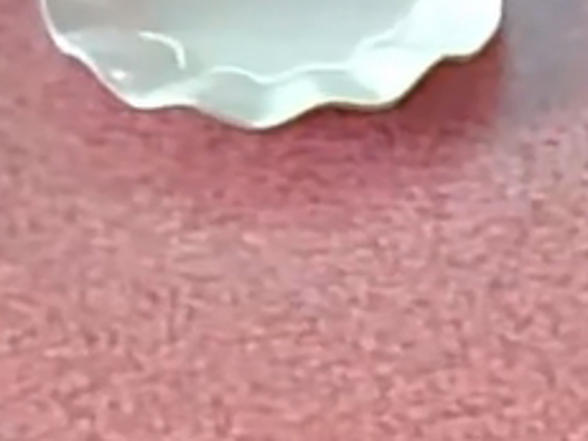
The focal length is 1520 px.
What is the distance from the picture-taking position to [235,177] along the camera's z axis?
566 millimetres

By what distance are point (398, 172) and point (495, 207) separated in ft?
0.131

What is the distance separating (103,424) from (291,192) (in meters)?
0.114

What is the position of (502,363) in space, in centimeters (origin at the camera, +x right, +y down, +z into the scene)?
(6.9, 4.8, 50.1)

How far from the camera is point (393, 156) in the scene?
568 mm

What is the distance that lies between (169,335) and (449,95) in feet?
0.498

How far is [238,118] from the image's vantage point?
0.565 meters

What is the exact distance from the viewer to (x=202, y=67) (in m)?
0.589

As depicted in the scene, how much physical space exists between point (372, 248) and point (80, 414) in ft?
0.379

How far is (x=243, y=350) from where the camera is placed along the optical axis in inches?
20.22

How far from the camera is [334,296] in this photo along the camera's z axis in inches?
20.64

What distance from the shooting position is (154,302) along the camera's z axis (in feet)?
1.736

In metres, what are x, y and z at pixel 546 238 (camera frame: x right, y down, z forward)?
(0.090, 0.006, 0.537)

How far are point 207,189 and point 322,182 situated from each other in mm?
42

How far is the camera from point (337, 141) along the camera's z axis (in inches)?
22.67

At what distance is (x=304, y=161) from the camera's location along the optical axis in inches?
22.39

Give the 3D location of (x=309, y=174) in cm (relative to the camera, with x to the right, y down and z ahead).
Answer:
(0.6, -1.7, 56.4)

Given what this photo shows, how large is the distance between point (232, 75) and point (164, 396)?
0.465 ft
